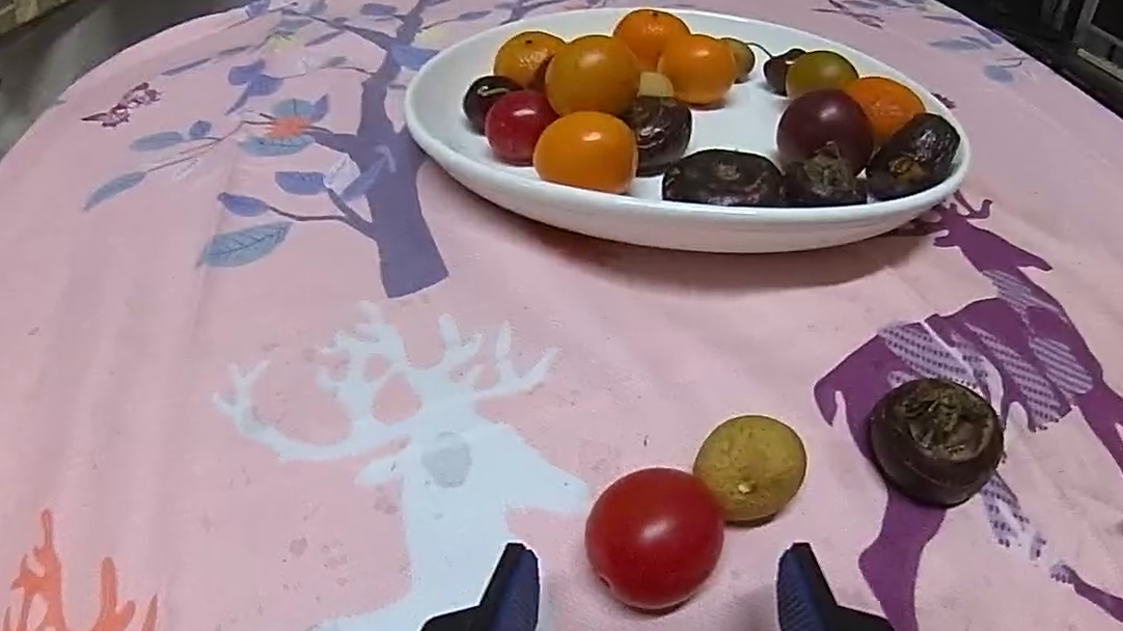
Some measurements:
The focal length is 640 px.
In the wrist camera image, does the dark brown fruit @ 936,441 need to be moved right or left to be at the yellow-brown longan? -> left
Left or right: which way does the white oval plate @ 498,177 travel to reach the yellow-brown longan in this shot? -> right
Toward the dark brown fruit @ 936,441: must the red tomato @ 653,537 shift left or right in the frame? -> right
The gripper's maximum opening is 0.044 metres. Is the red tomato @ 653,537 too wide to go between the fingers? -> No
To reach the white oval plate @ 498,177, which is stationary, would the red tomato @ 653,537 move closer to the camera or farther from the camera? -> farther
